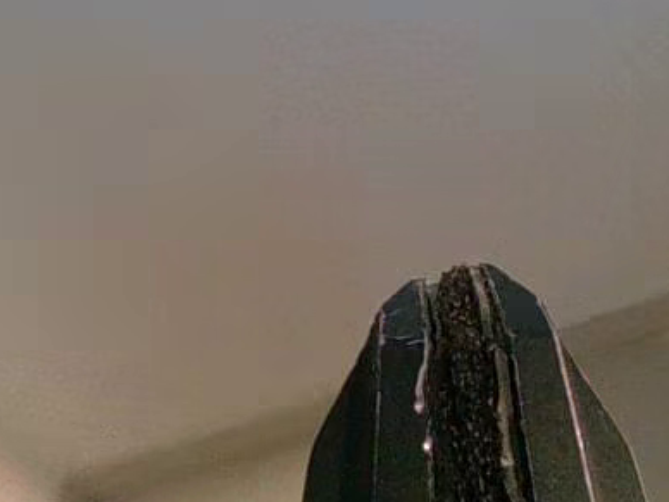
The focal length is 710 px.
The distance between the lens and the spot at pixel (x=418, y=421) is 2.9 in.
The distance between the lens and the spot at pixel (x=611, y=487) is 2.6 in.
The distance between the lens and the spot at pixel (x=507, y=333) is 3.2 in.
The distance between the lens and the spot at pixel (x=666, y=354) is 35.0 in.
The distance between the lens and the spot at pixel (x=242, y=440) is 33.7 in.
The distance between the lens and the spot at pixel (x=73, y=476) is 33.2 in.
